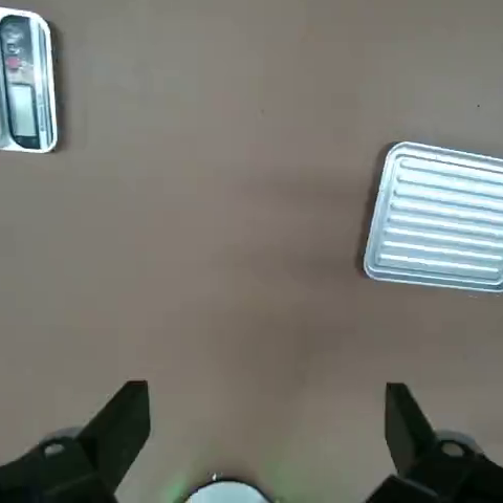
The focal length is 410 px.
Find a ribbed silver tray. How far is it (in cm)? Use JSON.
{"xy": [454, 219], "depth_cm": 60.2}
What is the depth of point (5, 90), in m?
0.460
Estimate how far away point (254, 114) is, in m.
0.520
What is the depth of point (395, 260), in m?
0.608
